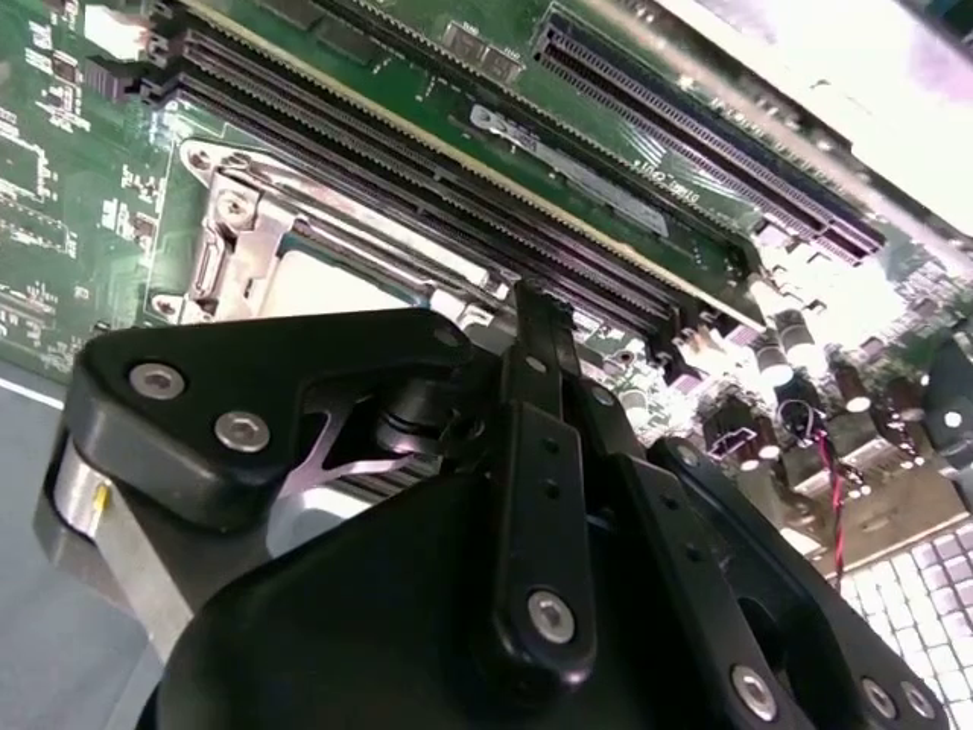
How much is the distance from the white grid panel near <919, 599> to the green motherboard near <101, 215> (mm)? 242 millimeters
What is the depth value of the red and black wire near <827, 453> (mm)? 163 millimeters
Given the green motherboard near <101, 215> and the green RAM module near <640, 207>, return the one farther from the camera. the green motherboard
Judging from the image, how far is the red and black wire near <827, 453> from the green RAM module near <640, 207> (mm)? 90 millimeters
